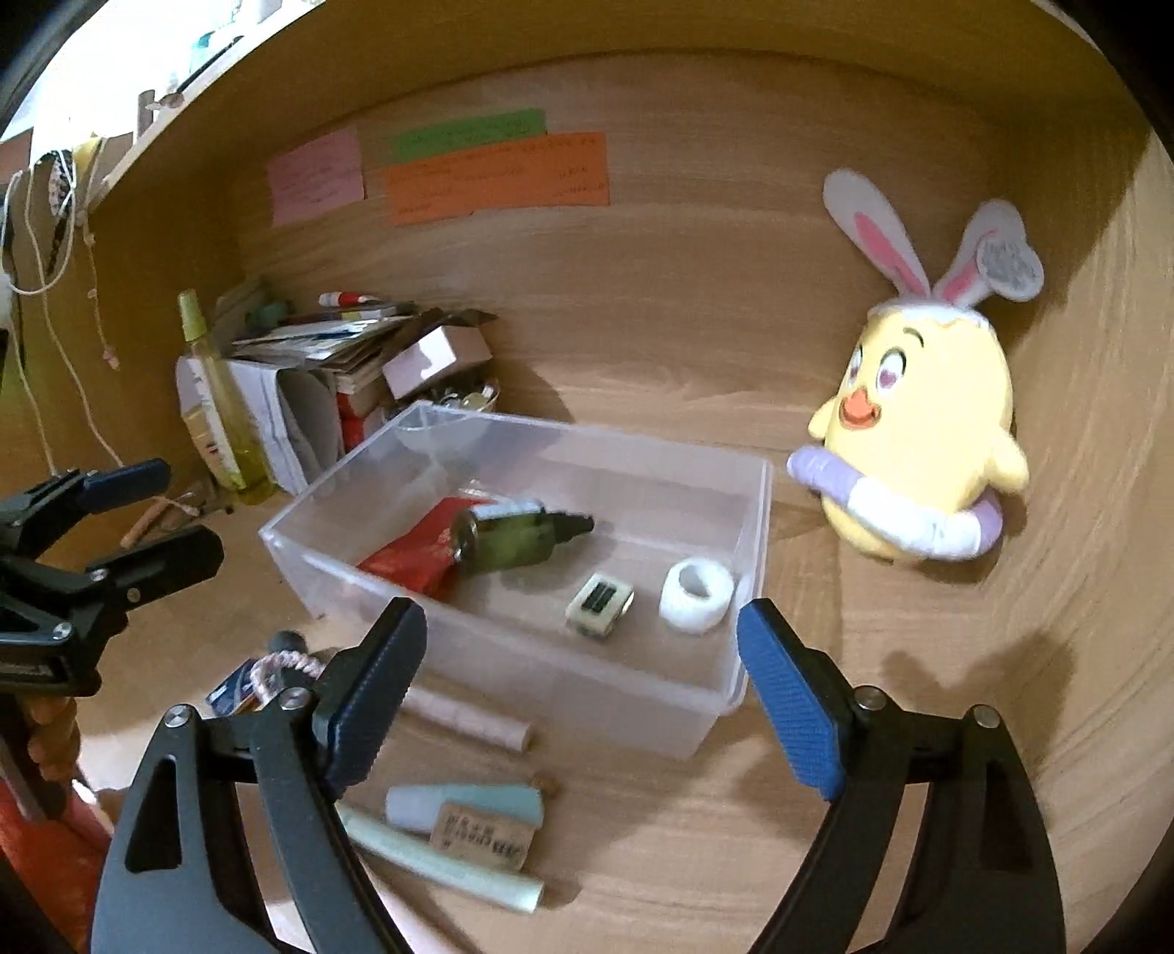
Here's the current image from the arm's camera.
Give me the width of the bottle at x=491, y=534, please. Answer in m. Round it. 0.04
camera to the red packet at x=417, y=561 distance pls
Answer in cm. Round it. 26
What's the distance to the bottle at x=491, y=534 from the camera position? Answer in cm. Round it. 25
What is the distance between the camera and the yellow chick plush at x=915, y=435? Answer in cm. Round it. 20
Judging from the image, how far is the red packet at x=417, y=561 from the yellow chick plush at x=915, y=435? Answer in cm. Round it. 30
